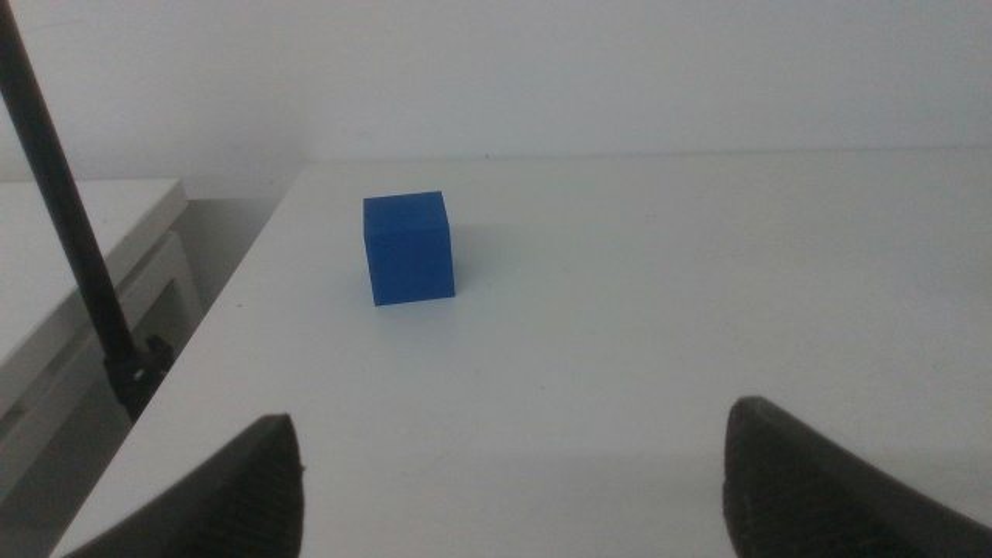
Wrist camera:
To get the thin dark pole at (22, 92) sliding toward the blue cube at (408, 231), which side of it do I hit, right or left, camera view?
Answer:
left
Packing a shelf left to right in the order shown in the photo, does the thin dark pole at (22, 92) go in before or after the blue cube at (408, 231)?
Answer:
before
